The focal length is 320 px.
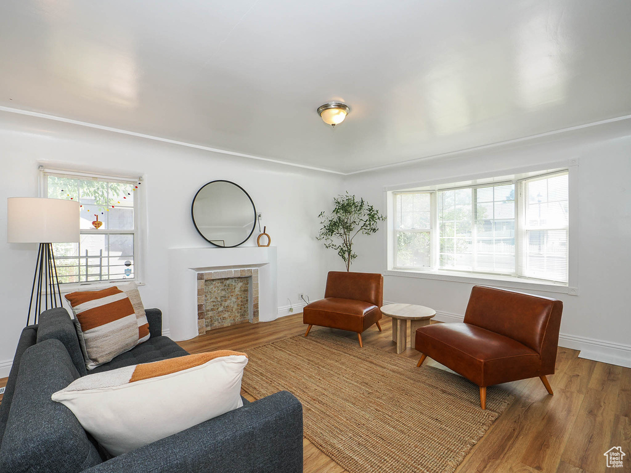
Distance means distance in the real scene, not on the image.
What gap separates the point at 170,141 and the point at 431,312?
3624 mm

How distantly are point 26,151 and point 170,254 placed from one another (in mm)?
1731

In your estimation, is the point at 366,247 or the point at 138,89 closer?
the point at 138,89

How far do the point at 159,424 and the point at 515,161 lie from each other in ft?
15.2

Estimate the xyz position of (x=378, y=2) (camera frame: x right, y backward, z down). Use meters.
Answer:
(0.31, -1.58, -1.17)

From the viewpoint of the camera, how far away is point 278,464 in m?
1.13

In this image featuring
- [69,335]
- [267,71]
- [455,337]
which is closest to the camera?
[69,335]

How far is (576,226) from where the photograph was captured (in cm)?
362

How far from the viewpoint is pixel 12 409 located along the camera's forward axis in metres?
0.90

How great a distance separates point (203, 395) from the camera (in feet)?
3.38

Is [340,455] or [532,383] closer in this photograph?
[340,455]

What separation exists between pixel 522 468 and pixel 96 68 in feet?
12.0

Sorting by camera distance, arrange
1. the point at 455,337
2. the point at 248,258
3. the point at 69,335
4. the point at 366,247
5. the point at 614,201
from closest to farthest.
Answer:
1. the point at 69,335
2. the point at 455,337
3. the point at 614,201
4. the point at 248,258
5. the point at 366,247

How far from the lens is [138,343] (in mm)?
2453

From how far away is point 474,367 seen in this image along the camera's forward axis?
241 centimetres

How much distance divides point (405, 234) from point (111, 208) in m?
4.34

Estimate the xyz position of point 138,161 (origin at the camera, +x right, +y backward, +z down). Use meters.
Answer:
(-2.12, -3.82, -0.90)

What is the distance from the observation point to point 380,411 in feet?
7.74

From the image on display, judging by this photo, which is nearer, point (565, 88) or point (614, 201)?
point (565, 88)

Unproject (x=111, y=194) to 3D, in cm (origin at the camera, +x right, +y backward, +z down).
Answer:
(-238, -371, -49)

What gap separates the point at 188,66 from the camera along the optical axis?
217 cm

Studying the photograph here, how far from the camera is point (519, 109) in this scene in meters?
2.91

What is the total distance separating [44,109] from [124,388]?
3025 millimetres
